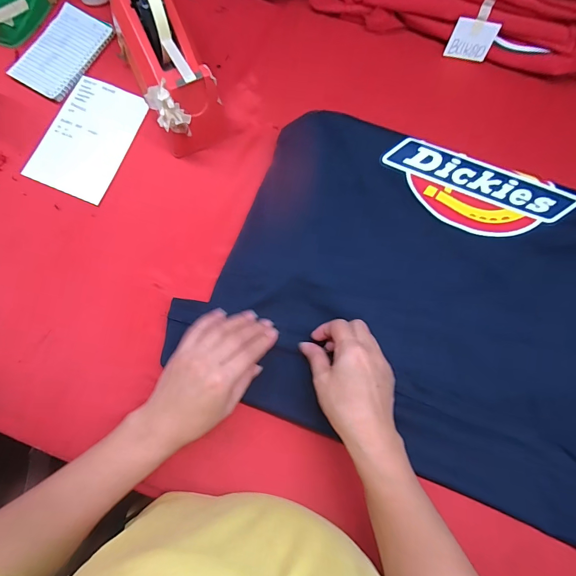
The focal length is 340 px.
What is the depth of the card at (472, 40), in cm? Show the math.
Edge pixels: (443, 55), (501, 24)
Real size ≈ 8.9 cm
Apparent size = √((501 − 443)² + (55 − 24)²) = 66 px
Depth = focal length × real size / apparent size = 340 × 8.9 / 66 = 45.8 cm
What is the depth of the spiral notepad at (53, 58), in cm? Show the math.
Edge pixels: (91, 15), (32, 90)
Real size ≈ 12.8 cm
Apparent size = √((91 − 32)² + (90 − 15)²) = 95 px
Depth = focal length × real size / apparent size = 340 × 12.8 / 95 = 45.8 cm
